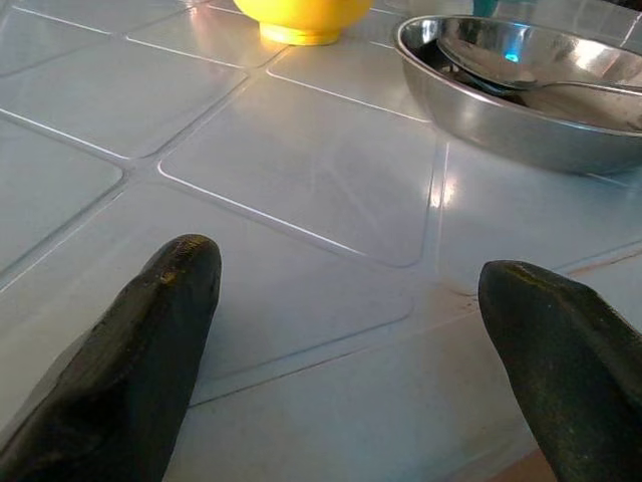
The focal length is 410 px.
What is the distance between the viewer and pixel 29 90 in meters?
0.20

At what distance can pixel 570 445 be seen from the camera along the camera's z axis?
0.07 m

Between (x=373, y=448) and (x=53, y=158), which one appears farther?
(x=53, y=158)

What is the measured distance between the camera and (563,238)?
150 mm

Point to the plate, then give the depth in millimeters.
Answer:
(522,121), 168 millimeters

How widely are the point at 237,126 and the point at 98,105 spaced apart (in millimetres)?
67

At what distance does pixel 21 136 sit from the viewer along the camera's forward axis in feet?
0.54

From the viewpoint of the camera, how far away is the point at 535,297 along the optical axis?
0.08m

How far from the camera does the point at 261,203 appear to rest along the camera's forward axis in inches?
5.80

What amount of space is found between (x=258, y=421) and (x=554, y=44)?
289 millimetres

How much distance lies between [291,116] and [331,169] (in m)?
0.05

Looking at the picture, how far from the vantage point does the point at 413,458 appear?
8.7cm

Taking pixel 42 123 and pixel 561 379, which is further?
pixel 42 123

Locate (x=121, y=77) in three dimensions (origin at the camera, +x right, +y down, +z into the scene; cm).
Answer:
(-10.9, -8.6, 21.7)

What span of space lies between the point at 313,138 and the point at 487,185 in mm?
79

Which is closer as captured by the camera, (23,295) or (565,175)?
(23,295)

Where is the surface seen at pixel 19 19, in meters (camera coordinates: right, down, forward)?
(-0.204, -0.146, 0.271)

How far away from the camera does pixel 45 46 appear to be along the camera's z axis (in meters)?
0.24
